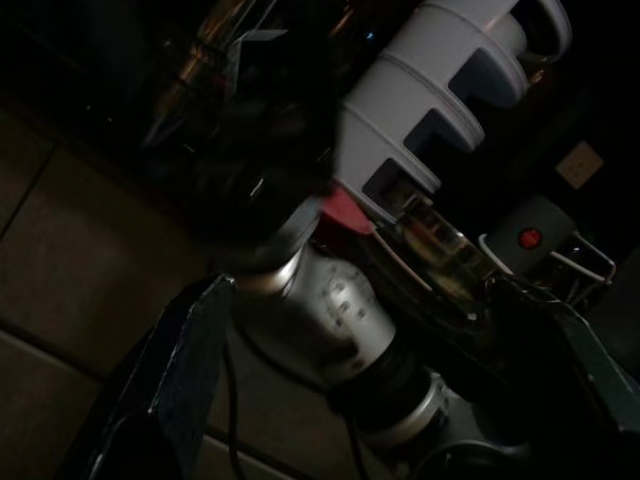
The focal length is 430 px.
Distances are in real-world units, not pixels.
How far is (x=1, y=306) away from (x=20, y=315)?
16mm

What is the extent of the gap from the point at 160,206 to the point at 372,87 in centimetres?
43.8

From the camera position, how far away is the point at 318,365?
262 millimetres

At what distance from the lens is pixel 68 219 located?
0.353 m

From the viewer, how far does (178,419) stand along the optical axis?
2.80 inches

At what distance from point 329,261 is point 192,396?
0.186 metres

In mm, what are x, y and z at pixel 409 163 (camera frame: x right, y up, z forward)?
(142, 121, 685)

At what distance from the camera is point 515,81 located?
0.692 m

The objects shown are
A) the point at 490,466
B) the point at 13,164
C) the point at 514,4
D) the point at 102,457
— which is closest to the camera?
the point at 102,457

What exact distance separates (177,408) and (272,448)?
40.8 centimetres

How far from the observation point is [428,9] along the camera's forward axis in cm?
65.5

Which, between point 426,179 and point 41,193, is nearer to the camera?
point 41,193

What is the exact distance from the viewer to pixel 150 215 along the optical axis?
1.178 ft

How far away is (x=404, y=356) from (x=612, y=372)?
0.198m

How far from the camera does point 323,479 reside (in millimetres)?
457

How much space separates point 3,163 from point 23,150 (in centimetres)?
1.9

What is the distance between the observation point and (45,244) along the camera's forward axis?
0.358 meters

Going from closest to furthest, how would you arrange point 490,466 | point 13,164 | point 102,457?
point 102,457 < point 490,466 < point 13,164

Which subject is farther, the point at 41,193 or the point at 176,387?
the point at 41,193

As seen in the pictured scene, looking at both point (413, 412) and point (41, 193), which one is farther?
point (41, 193)

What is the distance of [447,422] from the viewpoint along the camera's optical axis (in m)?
0.248

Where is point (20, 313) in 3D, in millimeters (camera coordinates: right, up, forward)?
(-258, -63, 375)

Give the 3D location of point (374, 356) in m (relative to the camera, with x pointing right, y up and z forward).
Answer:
(0.032, -0.069, 0.254)
